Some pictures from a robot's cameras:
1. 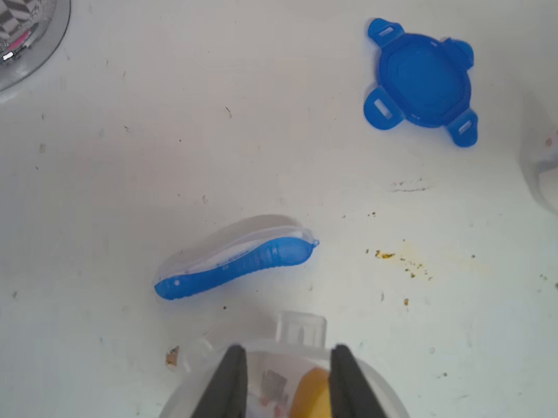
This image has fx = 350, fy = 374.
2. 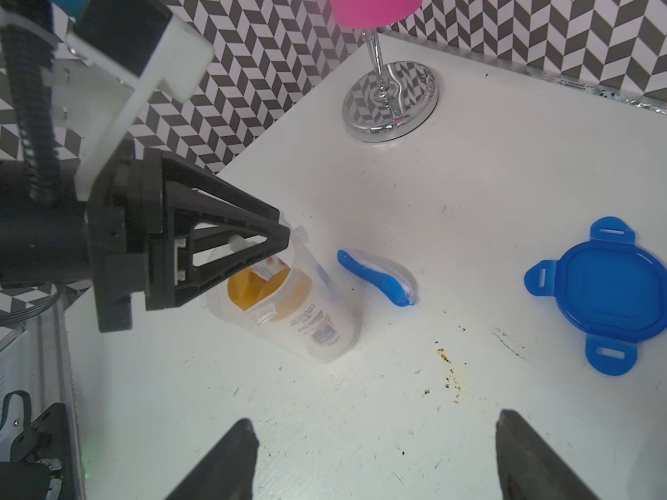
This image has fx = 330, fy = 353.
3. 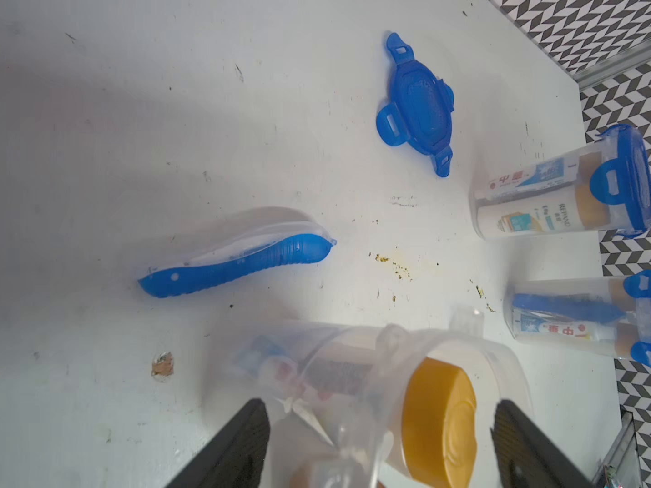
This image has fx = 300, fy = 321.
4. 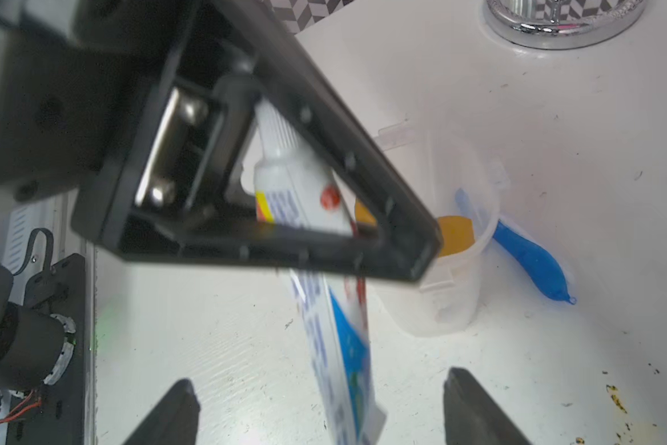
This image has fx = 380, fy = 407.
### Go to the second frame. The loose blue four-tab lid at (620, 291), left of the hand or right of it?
right

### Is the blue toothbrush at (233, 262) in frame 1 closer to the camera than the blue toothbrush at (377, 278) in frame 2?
yes

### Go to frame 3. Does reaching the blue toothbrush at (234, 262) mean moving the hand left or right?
left

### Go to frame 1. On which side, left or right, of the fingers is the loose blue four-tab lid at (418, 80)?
right

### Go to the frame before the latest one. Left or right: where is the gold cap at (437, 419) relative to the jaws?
right

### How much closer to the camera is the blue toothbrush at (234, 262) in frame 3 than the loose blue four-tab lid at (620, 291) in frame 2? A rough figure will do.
0.10 m

